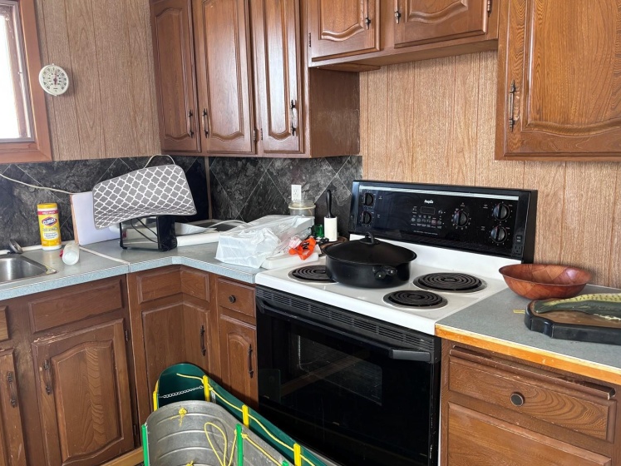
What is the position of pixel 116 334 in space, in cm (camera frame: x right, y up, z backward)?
(-82, -43, -223)

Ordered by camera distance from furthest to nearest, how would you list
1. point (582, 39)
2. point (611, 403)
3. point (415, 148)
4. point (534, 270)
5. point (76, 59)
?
point (76, 59) > point (415, 148) > point (534, 270) > point (582, 39) > point (611, 403)

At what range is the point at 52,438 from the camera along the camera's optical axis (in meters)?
2.08

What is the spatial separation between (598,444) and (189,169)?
2465mm

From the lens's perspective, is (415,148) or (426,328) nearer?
(426,328)

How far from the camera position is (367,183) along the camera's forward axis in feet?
7.45

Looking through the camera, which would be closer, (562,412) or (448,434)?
(562,412)

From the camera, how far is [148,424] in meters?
2.04

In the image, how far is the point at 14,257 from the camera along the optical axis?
2.38 metres

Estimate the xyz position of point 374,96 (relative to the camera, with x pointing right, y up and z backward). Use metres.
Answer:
(0.27, 0.58, -2.24)

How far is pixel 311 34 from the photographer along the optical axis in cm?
208

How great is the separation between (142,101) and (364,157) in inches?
52.8

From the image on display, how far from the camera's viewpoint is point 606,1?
1.35 meters

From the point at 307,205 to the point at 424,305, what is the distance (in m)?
1.05

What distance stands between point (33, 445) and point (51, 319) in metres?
0.50

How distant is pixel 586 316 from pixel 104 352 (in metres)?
1.81

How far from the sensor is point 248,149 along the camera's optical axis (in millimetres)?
2430

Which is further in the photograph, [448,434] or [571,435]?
[448,434]

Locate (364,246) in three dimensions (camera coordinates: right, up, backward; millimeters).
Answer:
(186, -47, -1828)

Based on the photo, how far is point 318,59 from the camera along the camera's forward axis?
2.07 metres

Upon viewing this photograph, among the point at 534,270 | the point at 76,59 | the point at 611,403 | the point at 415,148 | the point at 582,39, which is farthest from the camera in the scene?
the point at 76,59

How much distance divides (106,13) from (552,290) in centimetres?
246

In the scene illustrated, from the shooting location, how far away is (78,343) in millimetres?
2121
